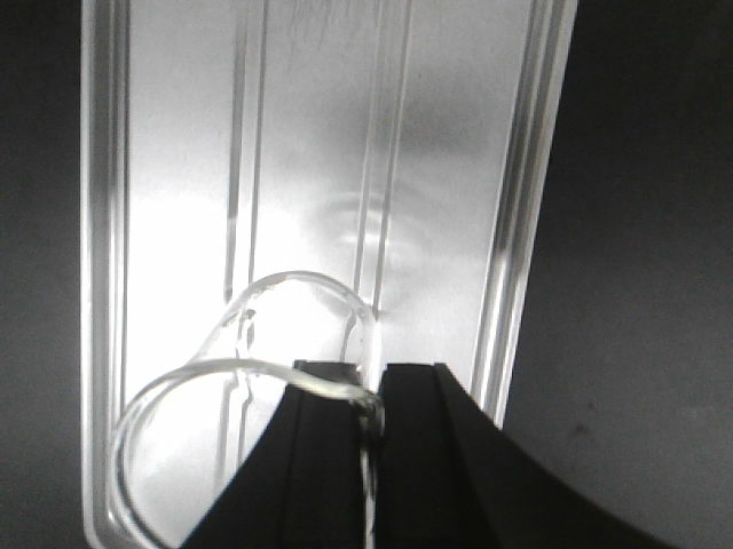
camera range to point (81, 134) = 0.197 meters
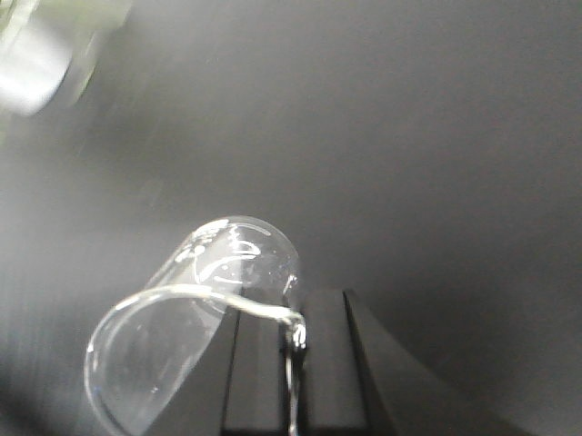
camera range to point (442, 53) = 0.456 meters
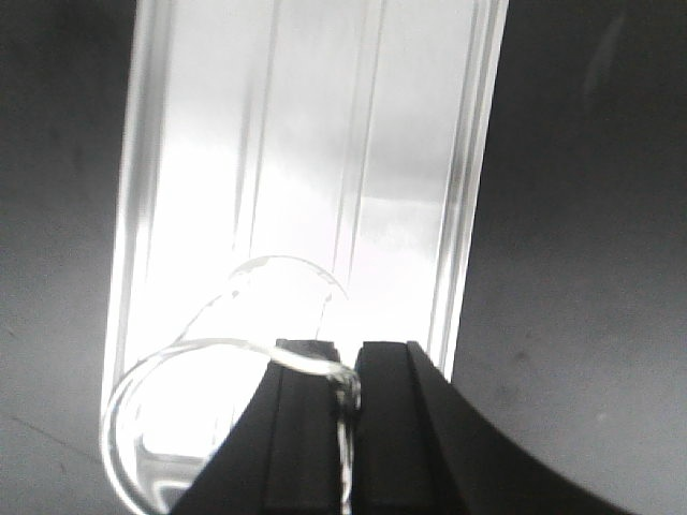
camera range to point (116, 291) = 0.236 meters
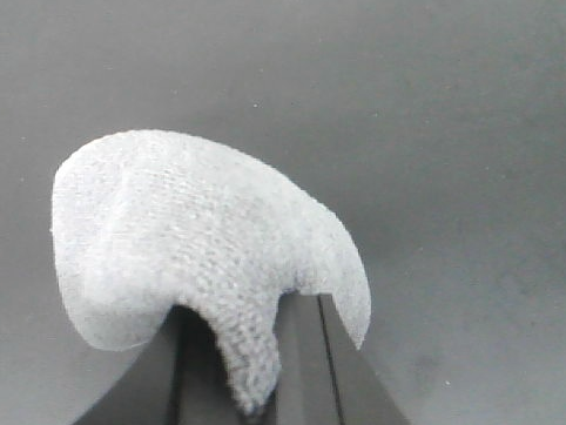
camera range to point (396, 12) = 0.372 meters
